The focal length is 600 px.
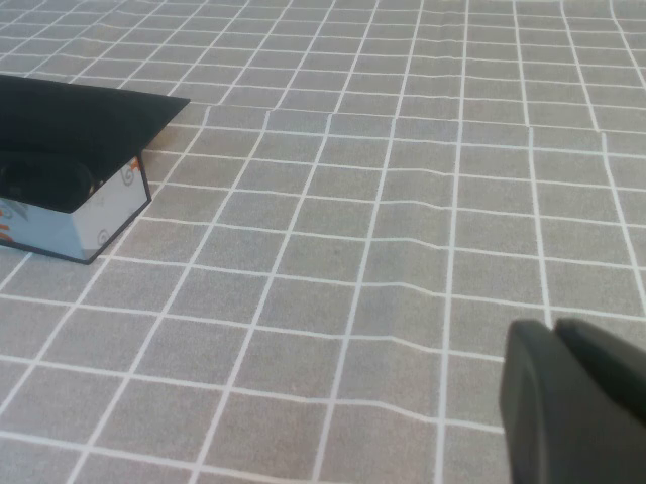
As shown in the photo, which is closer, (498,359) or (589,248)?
(498,359)

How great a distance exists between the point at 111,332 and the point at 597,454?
0.28 meters

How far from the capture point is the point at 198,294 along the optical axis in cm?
33.9

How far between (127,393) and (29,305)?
8.6 cm

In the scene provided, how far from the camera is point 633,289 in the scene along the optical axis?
1.133 ft

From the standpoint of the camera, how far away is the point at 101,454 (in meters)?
0.26

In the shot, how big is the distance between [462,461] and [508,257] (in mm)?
148

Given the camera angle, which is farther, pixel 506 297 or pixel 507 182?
pixel 507 182

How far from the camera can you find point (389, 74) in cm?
58.7

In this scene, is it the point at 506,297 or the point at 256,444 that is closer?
the point at 256,444

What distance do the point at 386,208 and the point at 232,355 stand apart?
0.16 metres

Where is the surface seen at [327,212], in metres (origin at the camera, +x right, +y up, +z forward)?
(0.009, 0.024, 0.403)

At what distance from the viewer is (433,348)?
30.9 centimetres

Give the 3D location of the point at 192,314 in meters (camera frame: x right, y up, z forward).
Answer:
(-0.066, -0.035, 0.327)

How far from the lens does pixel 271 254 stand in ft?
1.21

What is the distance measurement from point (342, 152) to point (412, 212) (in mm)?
90

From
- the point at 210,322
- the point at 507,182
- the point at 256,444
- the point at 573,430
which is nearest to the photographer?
the point at 573,430

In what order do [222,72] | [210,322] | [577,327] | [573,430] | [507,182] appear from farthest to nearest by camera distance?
[222,72] > [507,182] > [210,322] > [577,327] > [573,430]

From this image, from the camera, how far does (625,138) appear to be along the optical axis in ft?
1.57

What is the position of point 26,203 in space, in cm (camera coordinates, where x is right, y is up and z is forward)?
(-16.3, 2.6, 34.8)

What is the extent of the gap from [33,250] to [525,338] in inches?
13.20

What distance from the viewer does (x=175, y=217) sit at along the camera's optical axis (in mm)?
396

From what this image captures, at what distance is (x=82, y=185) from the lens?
14.13 inches
